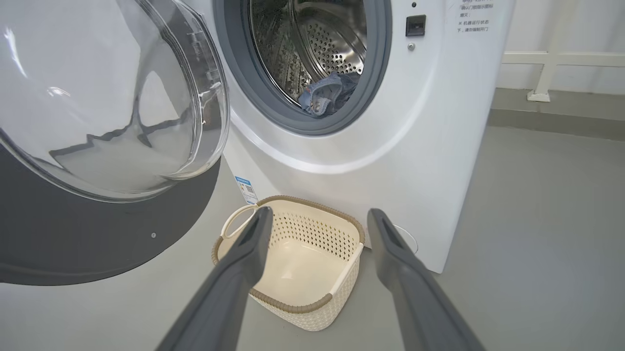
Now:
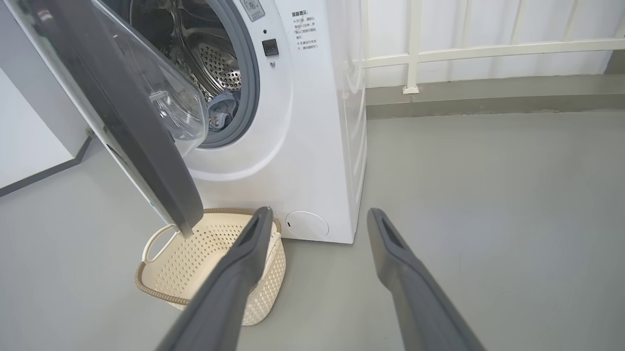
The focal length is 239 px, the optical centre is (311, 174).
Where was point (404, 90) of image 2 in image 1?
[530, 96]
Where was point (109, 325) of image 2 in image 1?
[183, 284]
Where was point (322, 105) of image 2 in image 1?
[467, 106]
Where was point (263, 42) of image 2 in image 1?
[408, 18]
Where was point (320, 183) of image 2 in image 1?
[428, 199]
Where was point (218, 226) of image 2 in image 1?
[293, 215]
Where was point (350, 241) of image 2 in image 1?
[439, 270]
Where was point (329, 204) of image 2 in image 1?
[431, 224]
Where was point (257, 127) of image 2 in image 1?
[367, 120]
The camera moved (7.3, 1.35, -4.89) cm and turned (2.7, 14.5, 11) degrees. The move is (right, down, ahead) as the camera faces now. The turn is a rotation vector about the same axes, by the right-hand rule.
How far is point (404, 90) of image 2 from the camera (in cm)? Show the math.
Same point in image 1: (530, 96)
Lens distortion: too large to triangulate
Depth ≈ 104.1 cm
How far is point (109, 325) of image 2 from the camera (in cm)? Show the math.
Same point in image 1: (183, 284)
Lens distortion: too large to triangulate
Depth ≈ 50.2 cm
